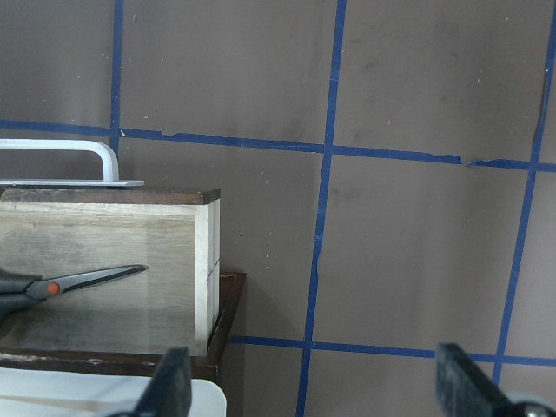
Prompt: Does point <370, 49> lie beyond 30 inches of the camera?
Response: No.

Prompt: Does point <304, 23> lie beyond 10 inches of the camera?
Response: Yes.

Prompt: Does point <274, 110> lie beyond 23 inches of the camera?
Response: No.

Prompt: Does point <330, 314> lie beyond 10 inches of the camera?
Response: Yes.

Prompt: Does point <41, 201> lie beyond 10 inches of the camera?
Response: Yes.

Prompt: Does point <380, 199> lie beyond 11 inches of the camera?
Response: Yes.

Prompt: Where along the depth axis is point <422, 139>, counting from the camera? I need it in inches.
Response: 18.1 inches or so.

